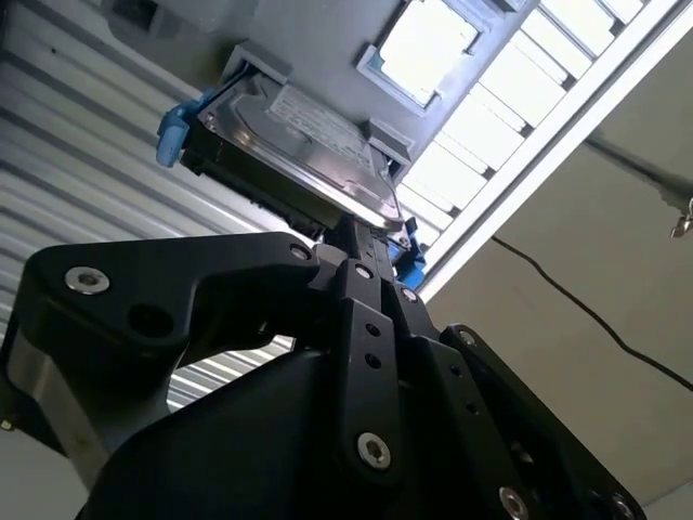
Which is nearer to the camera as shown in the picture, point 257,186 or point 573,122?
point 257,186

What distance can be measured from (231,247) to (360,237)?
0.056 m

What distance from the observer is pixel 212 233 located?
0.352 metres

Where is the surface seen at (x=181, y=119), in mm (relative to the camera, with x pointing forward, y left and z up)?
(150, 59, 51)

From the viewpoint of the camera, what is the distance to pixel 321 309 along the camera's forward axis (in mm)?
107

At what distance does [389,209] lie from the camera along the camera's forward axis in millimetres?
195

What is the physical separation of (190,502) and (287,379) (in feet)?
0.091

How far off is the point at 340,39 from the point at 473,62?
0.287 feet

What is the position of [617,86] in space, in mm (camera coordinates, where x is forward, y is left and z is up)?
(293, -187, 123)

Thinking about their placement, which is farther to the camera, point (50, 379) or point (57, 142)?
point (57, 142)

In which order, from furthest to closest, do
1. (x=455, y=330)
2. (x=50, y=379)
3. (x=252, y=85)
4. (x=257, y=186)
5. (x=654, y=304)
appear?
(x=654, y=304)
(x=252, y=85)
(x=257, y=186)
(x=455, y=330)
(x=50, y=379)

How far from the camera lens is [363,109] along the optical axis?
29.2 cm

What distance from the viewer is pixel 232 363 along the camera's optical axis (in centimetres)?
42.7

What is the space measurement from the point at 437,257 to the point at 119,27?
283 millimetres

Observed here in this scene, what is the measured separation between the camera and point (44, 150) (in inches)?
12.21

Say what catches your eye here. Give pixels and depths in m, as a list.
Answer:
- disk [304, 134]: 0.201 m

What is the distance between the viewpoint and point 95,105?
294 mm

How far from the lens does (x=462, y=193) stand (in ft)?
1.102
